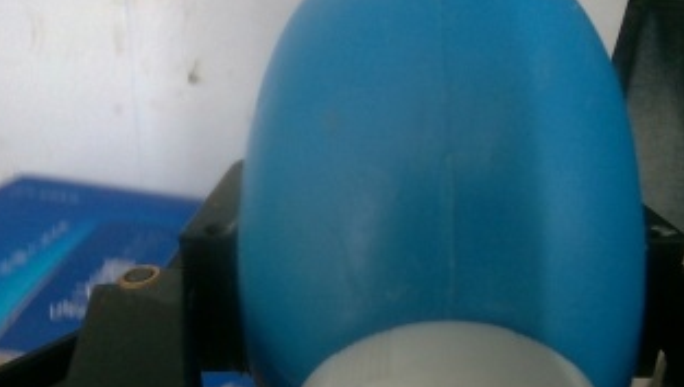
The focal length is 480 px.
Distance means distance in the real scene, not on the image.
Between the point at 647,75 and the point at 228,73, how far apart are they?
0.347m

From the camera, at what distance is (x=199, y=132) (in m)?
0.319

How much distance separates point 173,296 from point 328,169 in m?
0.029

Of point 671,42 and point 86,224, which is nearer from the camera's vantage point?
point 86,224

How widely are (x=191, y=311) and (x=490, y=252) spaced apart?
0.046 m

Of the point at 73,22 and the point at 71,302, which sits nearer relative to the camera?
the point at 71,302

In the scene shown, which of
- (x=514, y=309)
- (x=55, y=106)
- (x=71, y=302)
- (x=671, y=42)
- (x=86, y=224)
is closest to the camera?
(x=514, y=309)

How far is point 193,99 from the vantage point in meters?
0.310

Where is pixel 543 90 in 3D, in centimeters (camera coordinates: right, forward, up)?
(2.9, 6.6, 1.5)

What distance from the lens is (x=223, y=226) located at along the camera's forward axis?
0.268 ft

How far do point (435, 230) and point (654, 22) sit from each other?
0.438 metres

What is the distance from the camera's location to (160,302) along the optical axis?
0.070 meters

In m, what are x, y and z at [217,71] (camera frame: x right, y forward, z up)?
(-0.078, 0.300, 0.078)

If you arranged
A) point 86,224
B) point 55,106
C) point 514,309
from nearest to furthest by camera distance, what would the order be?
point 514,309, point 86,224, point 55,106

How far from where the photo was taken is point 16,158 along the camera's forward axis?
0.340 meters

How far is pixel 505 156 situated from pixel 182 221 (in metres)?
0.274

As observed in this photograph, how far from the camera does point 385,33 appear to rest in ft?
0.231

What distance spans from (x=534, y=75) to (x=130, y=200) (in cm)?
31.2

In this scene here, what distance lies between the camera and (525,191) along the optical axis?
0.210 ft

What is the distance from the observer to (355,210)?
0.066 metres

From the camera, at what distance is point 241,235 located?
7.6 centimetres

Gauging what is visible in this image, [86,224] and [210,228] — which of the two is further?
[86,224]

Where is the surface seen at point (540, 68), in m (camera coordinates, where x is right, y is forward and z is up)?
(0.029, 0.067, 0.018)
